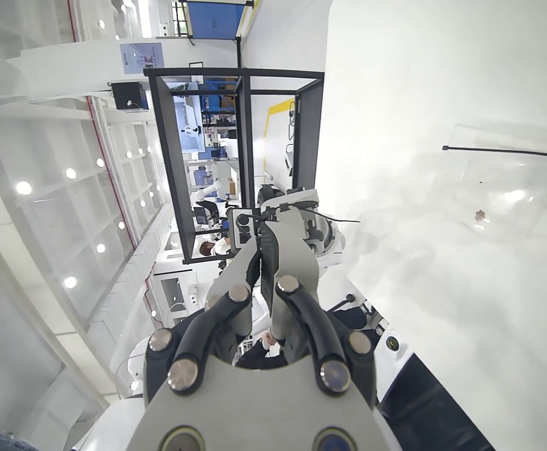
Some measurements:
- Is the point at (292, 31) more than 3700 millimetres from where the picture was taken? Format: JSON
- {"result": false}
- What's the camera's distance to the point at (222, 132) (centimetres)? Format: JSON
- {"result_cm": 436.2}
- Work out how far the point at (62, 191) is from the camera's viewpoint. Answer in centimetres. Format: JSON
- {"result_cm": 303.2}
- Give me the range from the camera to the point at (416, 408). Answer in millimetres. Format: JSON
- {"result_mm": 612}
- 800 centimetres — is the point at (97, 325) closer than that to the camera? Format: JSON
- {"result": true}
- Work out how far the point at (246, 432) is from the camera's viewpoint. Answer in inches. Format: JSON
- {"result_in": 1.8}
